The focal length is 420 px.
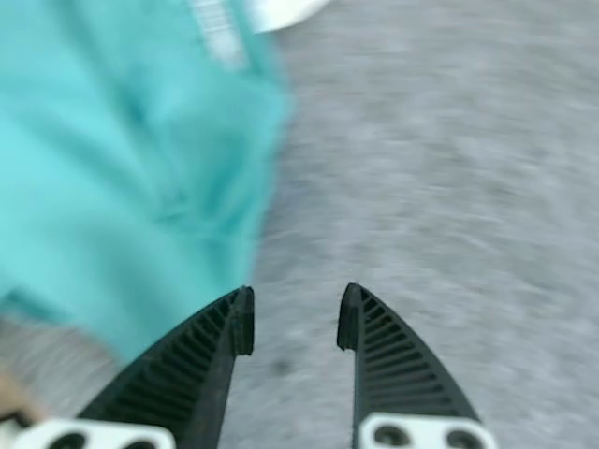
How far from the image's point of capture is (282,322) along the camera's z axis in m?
0.19

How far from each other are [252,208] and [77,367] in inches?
4.10

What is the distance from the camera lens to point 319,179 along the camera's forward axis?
200 millimetres

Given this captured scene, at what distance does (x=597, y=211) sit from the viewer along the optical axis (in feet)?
0.61

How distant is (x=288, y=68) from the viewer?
213 mm

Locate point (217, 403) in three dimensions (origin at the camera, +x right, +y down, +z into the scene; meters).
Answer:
(-0.017, 0.042, 0.097)

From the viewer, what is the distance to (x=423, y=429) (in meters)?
0.07

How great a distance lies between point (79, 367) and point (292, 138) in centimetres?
14.2

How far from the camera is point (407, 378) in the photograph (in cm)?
8.9

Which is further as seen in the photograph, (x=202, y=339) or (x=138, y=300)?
(x=138, y=300)

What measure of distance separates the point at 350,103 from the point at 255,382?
0.447 feet

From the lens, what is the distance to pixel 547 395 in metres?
0.17

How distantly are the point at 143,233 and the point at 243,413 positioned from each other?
9.1 cm

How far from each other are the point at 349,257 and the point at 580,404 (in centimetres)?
11.1

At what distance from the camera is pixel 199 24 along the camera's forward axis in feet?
0.69

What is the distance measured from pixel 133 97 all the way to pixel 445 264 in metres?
0.17

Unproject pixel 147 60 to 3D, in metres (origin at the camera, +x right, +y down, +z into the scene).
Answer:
(-0.071, -0.078, 0.209)

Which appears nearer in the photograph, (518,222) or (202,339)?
(202,339)

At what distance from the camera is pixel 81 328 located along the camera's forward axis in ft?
0.63

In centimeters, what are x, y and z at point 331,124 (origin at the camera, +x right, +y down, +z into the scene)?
(1.9, -4.6, 20.6)

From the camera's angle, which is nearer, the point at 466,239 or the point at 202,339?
the point at 202,339
